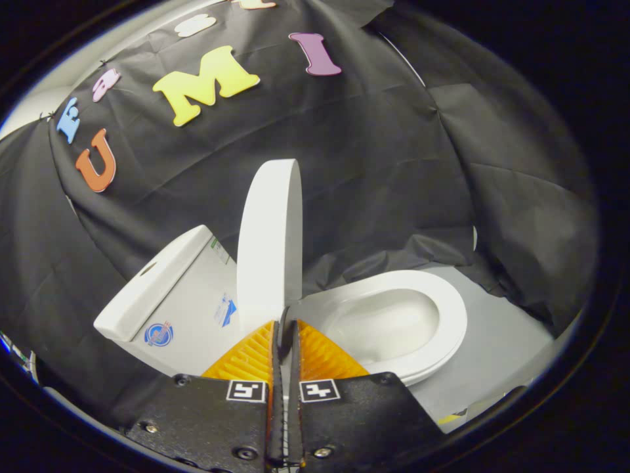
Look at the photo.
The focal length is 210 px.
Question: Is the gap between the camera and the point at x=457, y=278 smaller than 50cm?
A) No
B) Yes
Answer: A

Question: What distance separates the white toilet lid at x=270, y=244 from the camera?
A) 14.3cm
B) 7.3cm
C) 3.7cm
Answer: A

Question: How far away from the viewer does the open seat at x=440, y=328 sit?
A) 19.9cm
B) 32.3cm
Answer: B

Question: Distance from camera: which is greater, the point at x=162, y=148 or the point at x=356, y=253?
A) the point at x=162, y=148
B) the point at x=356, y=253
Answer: B

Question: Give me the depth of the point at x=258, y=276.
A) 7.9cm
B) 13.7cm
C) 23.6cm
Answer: B

